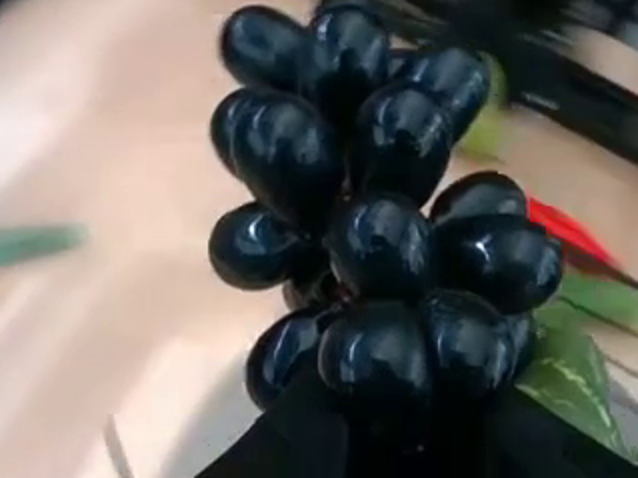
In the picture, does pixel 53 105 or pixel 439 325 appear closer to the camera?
pixel 439 325

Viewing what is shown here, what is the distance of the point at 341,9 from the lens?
11.6 centimetres

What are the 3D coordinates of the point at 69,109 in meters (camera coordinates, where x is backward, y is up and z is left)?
(-0.498, 0.097, 0.188)

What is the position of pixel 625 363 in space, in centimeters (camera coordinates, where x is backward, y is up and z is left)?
(-50.0, -9.9, -24.4)

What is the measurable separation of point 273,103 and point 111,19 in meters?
0.513

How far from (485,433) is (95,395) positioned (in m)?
0.353

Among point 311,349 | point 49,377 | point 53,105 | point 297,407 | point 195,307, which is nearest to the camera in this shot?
point 297,407

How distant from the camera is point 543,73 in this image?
62.2cm

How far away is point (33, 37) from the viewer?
53.0 centimetres

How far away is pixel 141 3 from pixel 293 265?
53.8cm

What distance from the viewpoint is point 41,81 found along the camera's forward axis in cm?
50.6

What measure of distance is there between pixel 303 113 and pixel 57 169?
0.402m

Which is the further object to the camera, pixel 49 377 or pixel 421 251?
pixel 49 377

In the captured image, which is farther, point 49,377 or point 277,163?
point 49,377

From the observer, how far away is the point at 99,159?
481 mm

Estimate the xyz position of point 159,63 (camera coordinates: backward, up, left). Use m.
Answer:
(-0.551, 0.146, 0.133)

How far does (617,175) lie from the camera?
2.039ft

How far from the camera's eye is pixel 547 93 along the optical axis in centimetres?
61.3

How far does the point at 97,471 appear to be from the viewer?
14.24 inches

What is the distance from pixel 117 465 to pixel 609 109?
21.02 inches

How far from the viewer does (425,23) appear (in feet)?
2.111

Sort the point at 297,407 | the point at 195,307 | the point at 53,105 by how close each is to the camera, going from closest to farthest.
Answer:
the point at 297,407 → the point at 195,307 → the point at 53,105
